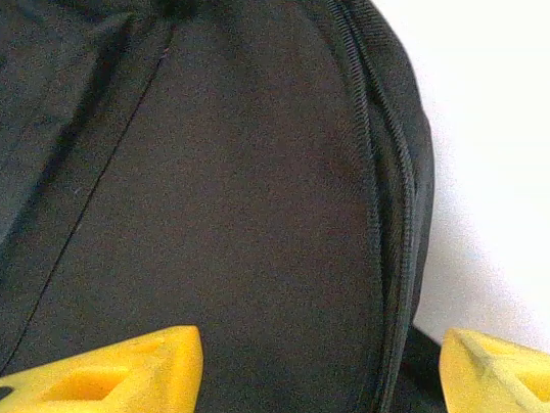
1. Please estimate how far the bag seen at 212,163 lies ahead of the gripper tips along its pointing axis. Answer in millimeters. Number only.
126
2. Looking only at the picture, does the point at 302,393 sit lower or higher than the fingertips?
lower
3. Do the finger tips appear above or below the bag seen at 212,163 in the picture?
below
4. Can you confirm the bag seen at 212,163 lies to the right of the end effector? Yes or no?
no
